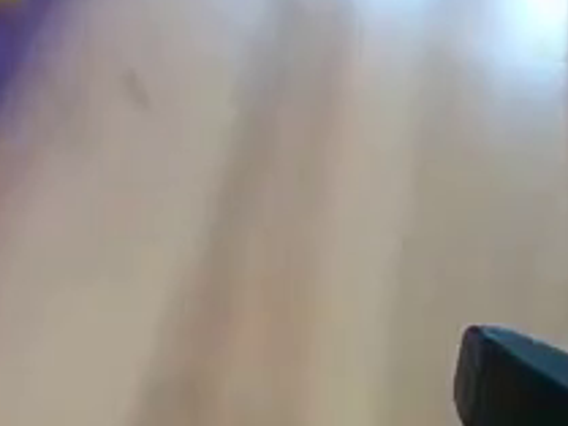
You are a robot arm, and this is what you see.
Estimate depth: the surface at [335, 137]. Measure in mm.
261

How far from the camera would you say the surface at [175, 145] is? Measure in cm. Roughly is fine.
24

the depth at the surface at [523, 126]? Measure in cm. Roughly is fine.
28

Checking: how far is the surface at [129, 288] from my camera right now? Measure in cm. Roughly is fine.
21

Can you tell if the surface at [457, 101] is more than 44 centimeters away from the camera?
no

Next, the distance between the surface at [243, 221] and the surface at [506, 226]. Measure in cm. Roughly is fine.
7

